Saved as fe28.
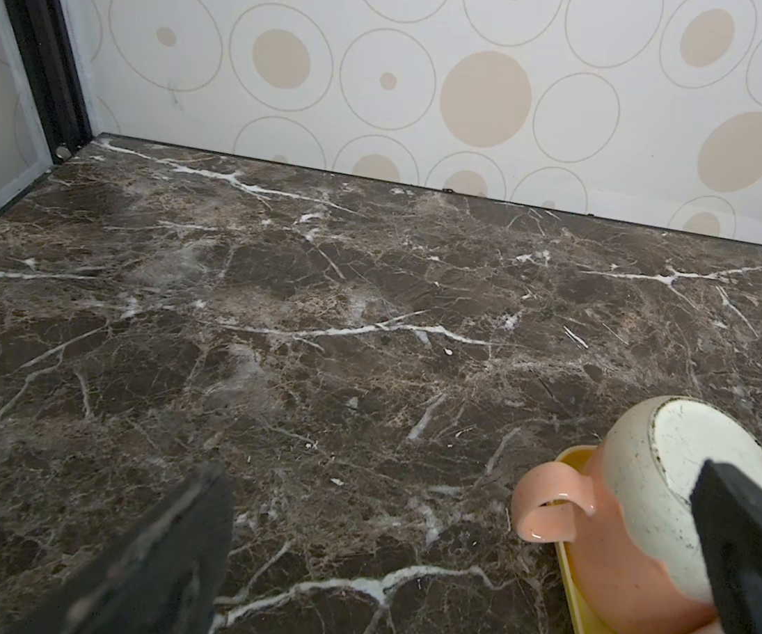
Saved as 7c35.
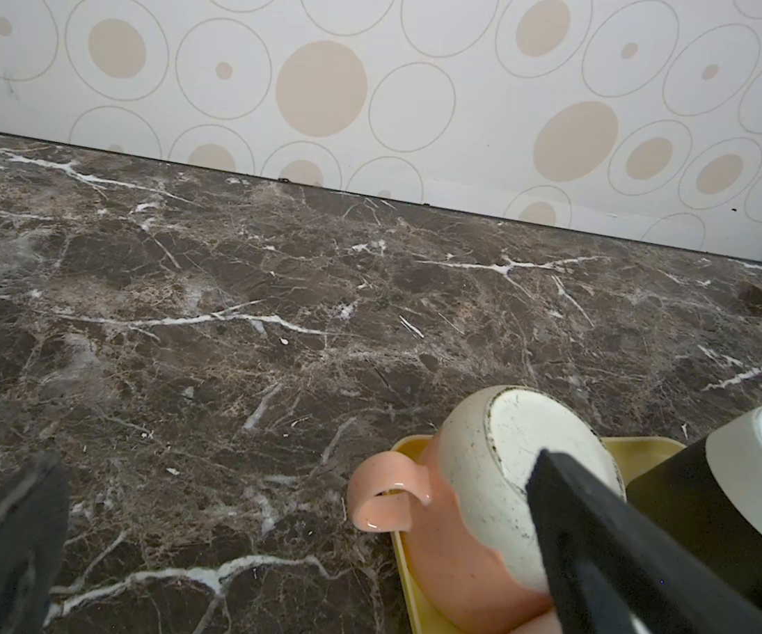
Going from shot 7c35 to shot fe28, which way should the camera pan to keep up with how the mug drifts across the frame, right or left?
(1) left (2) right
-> 2
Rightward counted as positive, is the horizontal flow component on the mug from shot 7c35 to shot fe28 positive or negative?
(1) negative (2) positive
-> 2
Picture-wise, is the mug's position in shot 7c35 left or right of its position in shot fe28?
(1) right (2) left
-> 2
